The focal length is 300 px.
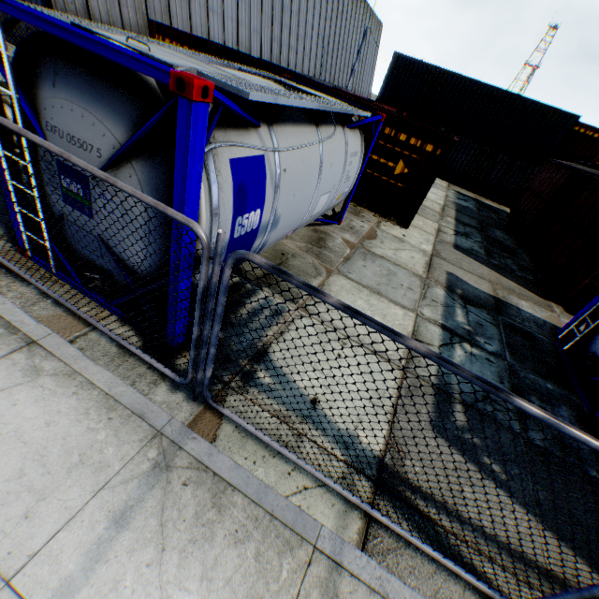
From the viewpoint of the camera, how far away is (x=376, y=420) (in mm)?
4055

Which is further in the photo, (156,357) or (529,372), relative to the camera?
(529,372)

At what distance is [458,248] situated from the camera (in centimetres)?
1092

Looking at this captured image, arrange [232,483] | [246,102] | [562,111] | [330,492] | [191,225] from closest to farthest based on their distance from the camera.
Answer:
[191,225] → [232,483] → [330,492] → [246,102] → [562,111]

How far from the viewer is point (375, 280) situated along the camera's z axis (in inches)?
281

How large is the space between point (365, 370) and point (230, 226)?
2952 millimetres

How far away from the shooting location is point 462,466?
390 centimetres

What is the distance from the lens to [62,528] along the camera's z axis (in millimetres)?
2375

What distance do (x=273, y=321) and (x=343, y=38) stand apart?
41.1 meters

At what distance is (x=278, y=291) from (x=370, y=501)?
3.55 meters

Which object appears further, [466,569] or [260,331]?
[260,331]

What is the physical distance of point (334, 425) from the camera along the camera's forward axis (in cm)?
381

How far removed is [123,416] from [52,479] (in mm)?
701

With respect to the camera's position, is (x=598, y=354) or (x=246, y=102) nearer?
(x=246, y=102)

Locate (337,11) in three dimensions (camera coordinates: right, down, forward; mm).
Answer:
(3832, -29098, 30281)

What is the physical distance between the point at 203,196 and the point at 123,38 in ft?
6.90

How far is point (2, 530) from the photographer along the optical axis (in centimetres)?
227

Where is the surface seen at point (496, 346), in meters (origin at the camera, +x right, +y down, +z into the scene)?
(4.24, 1.02, 6.45)

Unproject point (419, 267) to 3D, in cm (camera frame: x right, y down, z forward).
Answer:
(343, -92, 854)

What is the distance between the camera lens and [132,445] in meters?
2.97

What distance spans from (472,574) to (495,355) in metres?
4.26

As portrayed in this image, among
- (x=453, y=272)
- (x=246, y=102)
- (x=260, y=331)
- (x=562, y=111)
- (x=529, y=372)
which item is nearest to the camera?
(x=246, y=102)

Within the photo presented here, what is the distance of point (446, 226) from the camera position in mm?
12867
